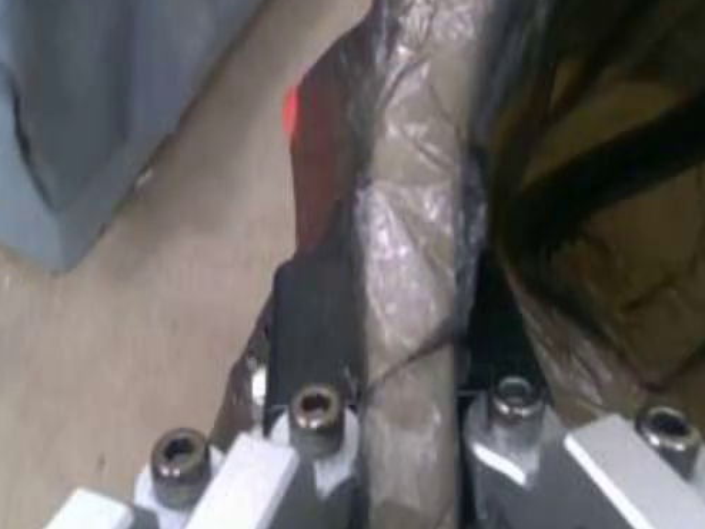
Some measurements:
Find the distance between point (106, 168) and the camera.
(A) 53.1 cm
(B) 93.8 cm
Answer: A
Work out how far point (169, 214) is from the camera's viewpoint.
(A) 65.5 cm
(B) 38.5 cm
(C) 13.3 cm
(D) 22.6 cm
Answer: A
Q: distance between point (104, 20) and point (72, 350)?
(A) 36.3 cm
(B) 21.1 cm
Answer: B
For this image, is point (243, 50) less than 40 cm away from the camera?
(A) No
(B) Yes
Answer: A
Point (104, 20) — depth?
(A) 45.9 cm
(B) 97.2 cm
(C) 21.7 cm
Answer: A
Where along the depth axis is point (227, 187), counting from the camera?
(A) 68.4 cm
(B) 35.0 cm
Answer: A
